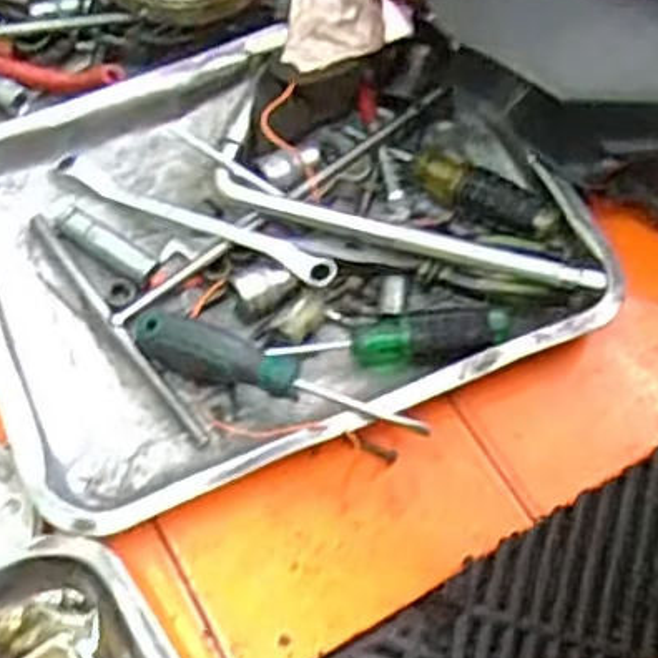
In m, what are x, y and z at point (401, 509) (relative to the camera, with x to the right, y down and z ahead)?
(0.042, 0.107, 0.579)

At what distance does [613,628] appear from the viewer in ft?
1.846

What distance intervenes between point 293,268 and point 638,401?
9.17 inches

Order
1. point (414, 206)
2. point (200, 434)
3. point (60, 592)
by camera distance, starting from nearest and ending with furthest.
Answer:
point (60, 592) → point (200, 434) → point (414, 206)

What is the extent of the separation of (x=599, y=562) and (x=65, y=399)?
333mm

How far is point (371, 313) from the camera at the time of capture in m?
0.617

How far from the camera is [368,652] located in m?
0.541

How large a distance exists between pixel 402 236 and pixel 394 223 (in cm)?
1.8

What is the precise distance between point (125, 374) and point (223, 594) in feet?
0.481

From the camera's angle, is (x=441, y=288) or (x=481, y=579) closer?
(x=481, y=579)

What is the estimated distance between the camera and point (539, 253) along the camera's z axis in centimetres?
60.5

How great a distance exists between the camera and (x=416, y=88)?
664 mm

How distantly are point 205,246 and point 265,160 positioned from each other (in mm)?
71

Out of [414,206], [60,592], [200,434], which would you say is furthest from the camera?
[414,206]

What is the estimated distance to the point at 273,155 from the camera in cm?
62.4

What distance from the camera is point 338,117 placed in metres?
0.666

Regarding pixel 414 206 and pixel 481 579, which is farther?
pixel 414 206

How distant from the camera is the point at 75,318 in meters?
0.606

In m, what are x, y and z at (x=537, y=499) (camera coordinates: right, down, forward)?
(0.123, 0.101, 0.585)

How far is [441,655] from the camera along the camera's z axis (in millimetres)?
542

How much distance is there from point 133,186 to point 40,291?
0.317 feet

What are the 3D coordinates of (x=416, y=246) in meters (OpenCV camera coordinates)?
(0.054, -0.053, 0.605)

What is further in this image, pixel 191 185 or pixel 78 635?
pixel 191 185
